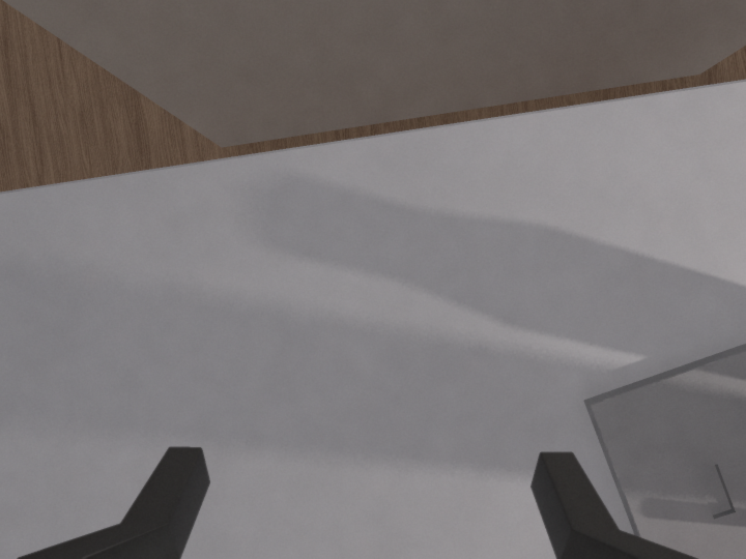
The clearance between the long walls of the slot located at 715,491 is 1.3 cm.
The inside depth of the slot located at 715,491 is 0.3 cm.
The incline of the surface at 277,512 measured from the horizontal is 0°.
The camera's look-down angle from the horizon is 86°.
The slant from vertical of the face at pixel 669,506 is 90°.
